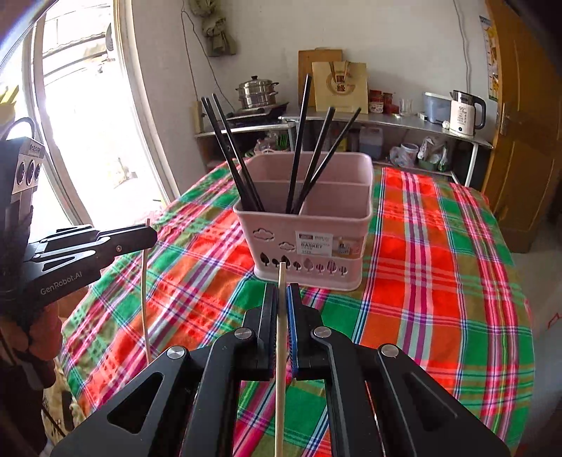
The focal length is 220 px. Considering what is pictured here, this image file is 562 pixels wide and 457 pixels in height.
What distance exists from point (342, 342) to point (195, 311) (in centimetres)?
24.4

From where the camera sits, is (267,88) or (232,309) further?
(267,88)

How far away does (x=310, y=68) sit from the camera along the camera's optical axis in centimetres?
113.1

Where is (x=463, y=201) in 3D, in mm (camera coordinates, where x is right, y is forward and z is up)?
(414, 350, 78)

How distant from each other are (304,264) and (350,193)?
0.099 meters

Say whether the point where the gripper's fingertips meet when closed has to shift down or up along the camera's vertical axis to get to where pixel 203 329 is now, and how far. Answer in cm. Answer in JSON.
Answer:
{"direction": "down", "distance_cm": 8.1}

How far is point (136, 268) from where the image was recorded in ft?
1.122

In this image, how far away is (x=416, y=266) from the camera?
0.858 feet

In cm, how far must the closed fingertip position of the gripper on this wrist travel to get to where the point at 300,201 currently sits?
12.8

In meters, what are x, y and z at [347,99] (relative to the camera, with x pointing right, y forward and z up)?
(0.394, 1.016, 0.781)

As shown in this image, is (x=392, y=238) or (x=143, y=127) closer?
(x=392, y=238)

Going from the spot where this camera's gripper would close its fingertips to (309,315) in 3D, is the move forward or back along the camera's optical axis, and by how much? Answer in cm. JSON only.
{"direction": "back", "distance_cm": 3.7}

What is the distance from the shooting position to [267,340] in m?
0.078

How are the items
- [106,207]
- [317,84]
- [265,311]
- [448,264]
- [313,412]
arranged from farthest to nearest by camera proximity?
[106,207] > [317,84] > [448,264] > [313,412] > [265,311]

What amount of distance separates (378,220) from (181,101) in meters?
1.413

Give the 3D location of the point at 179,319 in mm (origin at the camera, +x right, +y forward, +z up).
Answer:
(-135, 255, -112)

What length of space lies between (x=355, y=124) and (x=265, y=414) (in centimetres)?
150.3

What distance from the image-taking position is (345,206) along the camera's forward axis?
9.26 inches

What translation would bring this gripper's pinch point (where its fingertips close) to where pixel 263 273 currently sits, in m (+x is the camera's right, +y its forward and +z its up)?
(-0.023, 0.162, -0.014)

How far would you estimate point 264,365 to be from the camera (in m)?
0.067

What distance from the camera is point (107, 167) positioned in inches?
107.31

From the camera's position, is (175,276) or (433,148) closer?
(175,276)

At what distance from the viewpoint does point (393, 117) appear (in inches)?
38.25

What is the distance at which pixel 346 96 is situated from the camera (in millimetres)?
1005

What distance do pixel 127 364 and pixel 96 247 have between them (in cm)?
20.2

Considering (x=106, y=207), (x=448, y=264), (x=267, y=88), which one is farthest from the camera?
(x=106, y=207)

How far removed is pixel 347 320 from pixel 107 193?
13.149 ft
